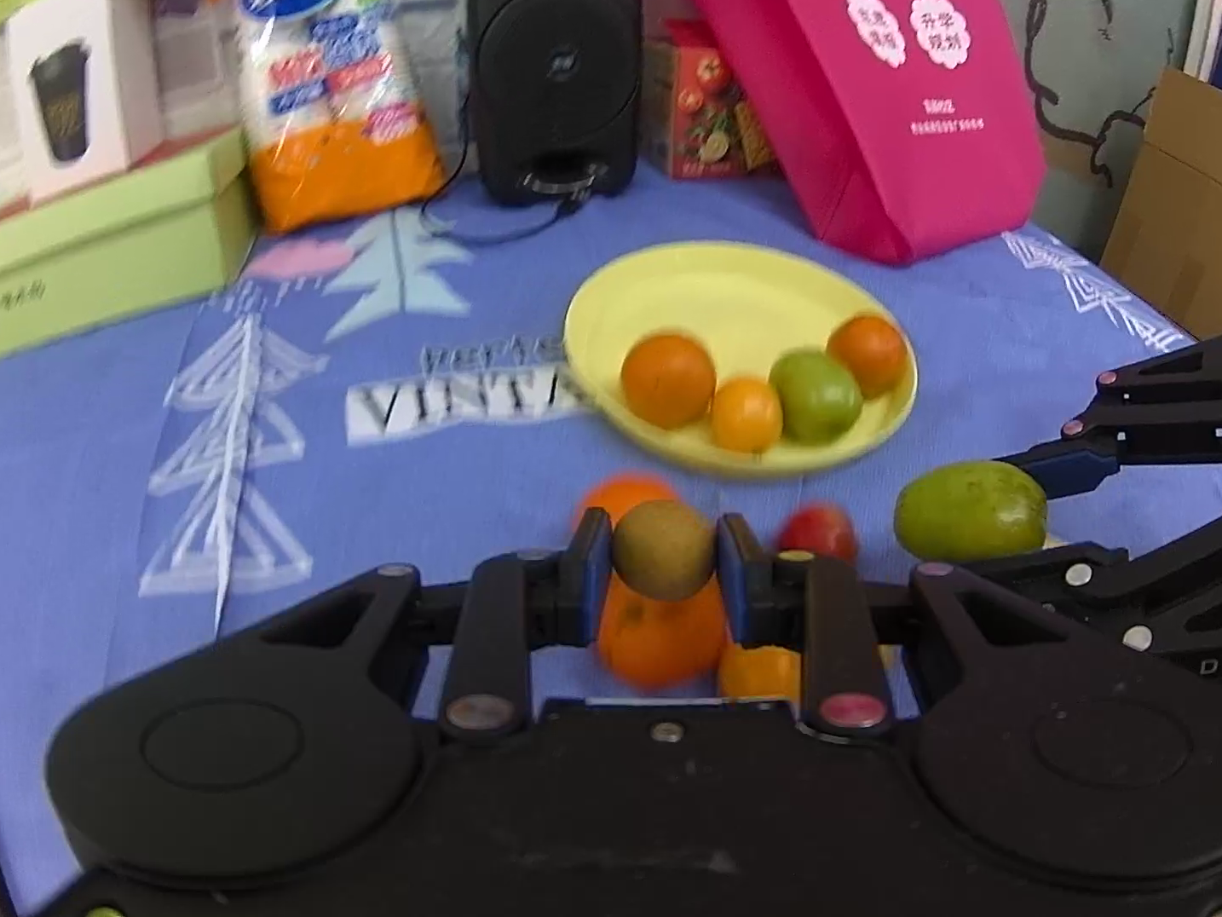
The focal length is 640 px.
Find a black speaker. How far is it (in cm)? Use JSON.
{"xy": [553, 52], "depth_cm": 40.0}
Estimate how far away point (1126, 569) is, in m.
0.120
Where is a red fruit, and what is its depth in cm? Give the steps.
Position in the image: (815, 532)
Opposite edges: (784, 523), (856, 535)
Apparent size = sqrt((856 - 784)^2 + (535 - 523)^2) = 73 px
Actual size ≈ 2.7 cm
Distance = focal length * actual size / apparent size = 640 * 2.7 / 73 = 23.7 cm
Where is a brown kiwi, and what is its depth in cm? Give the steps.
Position in the image: (664, 550)
Opposite edges: (663, 500), (663, 601)
Apparent size = 601 - 500 = 101 px
Actual size ≈ 2.3 cm
Distance = focal length * actual size / apparent size = 640 * 2.3 / 101 = 14.6 cm
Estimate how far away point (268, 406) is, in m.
0.269
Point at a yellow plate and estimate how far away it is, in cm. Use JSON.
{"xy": [726, 297], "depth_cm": 38.6}
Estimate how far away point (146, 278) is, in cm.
31.1
